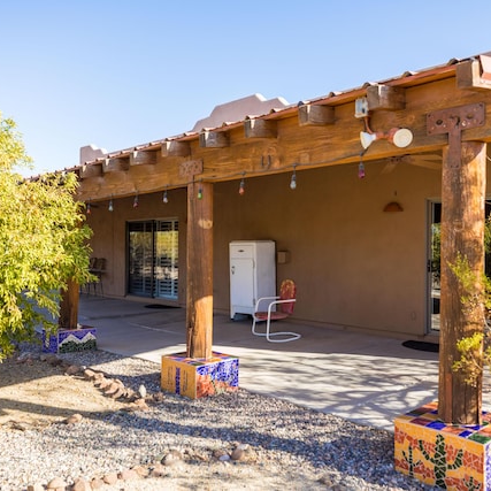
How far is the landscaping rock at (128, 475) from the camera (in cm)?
305.7
